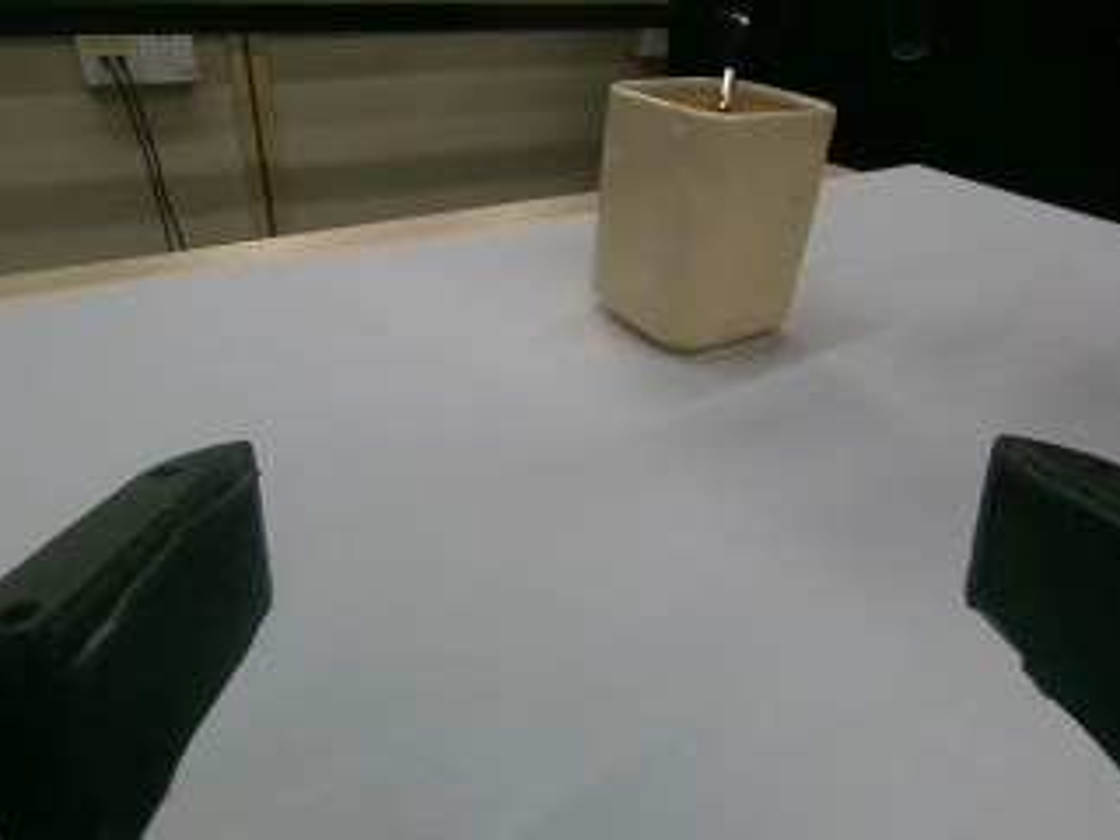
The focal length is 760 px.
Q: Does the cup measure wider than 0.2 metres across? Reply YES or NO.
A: NO.
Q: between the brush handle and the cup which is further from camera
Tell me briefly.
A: That would be the brush handle.
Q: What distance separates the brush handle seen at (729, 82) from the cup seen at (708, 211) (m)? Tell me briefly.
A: Around 0.096 metres, point to point.
